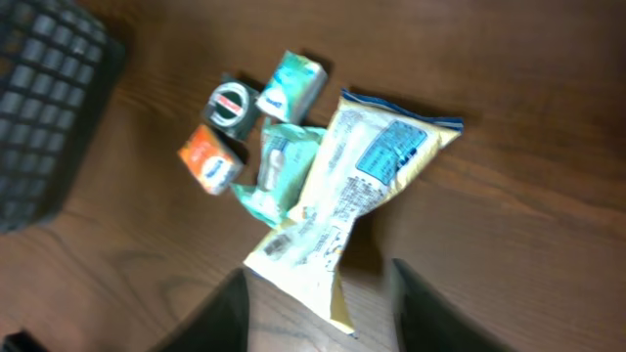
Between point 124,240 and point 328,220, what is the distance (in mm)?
338

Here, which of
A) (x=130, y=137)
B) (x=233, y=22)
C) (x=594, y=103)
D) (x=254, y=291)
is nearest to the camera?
(x=594, y=103)

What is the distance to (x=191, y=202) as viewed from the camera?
0.412 m

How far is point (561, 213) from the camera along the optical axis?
0.265 meters

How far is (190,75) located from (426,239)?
1.245 ft

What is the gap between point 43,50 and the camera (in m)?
0.403

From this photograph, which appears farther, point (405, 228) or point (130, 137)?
point (130, 137)

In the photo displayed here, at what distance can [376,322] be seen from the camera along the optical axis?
0.304 metres

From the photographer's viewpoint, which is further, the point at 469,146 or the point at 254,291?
the point at 254,291

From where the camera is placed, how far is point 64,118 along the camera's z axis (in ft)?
1.488

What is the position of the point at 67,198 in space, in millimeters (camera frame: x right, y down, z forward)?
(-389, 39, 505)

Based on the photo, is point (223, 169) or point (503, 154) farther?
point (223, 169)

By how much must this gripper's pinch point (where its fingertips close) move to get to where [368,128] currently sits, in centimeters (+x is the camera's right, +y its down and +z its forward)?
(5.2, -7.6, 18.7)

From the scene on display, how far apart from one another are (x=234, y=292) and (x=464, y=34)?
34.8 cm

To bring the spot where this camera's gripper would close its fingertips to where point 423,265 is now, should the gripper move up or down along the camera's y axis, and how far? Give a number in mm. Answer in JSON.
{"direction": "down", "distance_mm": 51}

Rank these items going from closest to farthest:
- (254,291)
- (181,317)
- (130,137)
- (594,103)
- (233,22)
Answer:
1. (594,103)
2. (254,291)
3. (181,317)
4. (233,22)
5. (130,137)

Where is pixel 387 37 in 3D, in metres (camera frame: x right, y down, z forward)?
(0.086, -0.152, 0.351)

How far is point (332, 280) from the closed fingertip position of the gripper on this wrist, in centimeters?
15.0

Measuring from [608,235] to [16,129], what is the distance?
646 mm

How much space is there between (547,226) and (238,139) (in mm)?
323

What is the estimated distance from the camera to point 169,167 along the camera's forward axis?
1.432ft

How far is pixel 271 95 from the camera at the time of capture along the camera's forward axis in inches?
13.96

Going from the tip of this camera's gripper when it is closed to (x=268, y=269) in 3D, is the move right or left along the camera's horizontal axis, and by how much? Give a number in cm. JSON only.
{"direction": "left", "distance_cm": 3.8}

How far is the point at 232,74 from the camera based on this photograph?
1.390 feet

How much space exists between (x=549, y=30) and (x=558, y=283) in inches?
8.94

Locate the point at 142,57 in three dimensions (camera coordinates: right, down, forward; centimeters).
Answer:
(-26.5, -18.6, 49.7)

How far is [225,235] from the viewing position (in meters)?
0.384
